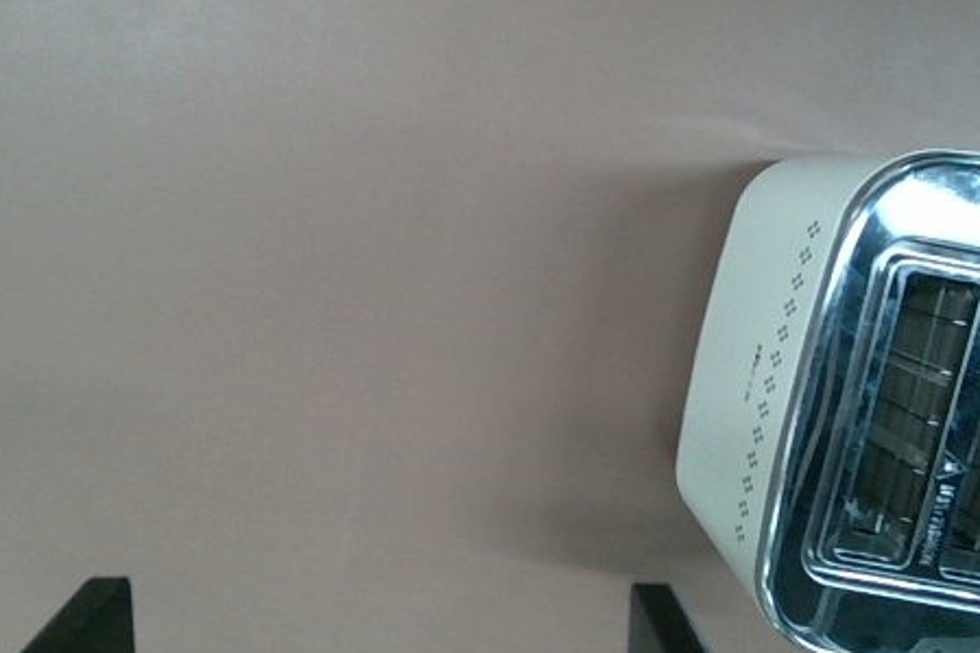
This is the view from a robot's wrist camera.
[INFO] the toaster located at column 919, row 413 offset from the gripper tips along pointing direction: 9 inches
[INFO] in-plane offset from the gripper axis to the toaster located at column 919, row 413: Right by 9 inches / down by 1 inch
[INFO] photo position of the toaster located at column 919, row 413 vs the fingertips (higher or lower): Higher
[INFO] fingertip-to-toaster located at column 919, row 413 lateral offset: Right by 9 inches
